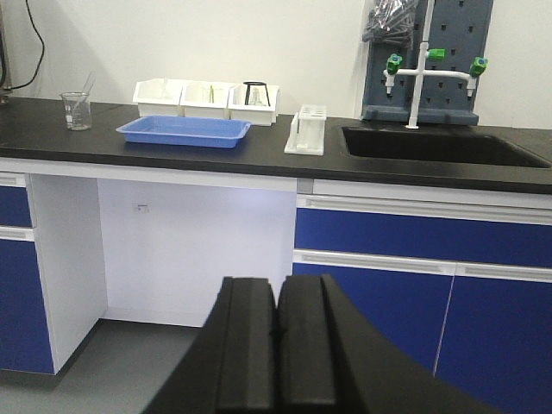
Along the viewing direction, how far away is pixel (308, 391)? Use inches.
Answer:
2.9 in, roughly.
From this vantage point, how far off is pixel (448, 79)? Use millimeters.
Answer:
It's 1555 mm away.
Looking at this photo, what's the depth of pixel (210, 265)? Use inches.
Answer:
59.1 in from the camera.
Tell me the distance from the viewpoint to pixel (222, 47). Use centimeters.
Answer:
About 161.4 cm from the camera.
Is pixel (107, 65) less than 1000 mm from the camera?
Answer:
no
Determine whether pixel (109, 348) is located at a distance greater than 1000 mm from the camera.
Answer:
yes
